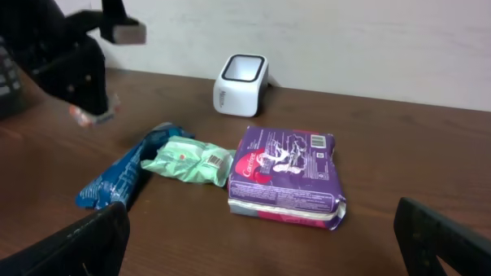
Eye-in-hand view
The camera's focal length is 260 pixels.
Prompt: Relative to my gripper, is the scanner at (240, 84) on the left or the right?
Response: I'm going with left.

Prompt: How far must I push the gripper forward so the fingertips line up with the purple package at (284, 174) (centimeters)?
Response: Around 16.4 cm to go.

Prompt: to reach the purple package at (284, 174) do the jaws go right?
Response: yes

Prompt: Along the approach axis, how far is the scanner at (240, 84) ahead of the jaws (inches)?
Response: Something like 15.6 in.

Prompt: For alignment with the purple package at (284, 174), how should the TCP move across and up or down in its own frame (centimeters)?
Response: It's 2.8 cm right and 9.1 cm down.

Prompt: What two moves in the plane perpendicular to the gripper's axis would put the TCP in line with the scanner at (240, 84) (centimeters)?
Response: Move 3.5 cm left and 5.5 cm down.

